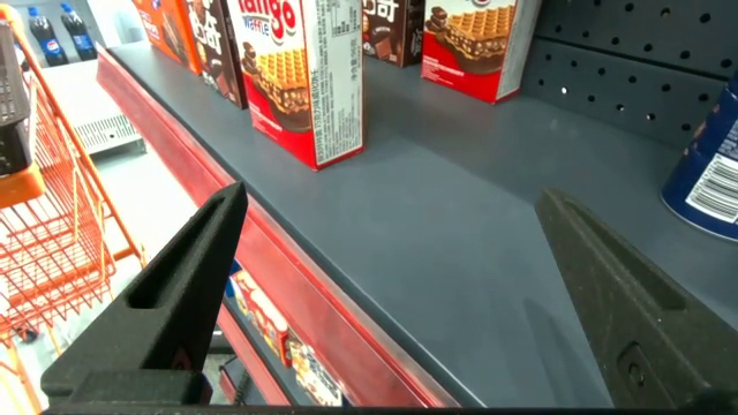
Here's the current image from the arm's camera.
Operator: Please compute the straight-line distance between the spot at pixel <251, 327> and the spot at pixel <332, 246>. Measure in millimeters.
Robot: Around 427 mm.
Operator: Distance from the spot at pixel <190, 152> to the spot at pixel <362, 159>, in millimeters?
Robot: Around 136 mm.
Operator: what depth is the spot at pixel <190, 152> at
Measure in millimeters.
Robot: Around 293 mm.
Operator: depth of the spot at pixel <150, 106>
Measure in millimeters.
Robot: Around 348 mm.
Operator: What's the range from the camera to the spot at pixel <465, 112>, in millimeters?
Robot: Around 324 mm.
